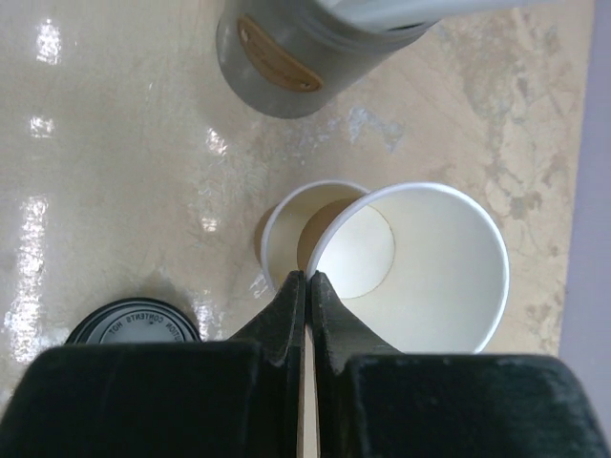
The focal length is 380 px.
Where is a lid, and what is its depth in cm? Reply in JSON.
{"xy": [136, 320], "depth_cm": 26.4}
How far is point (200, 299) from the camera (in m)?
0.290
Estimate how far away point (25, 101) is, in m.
0.245
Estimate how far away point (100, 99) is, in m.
0.260
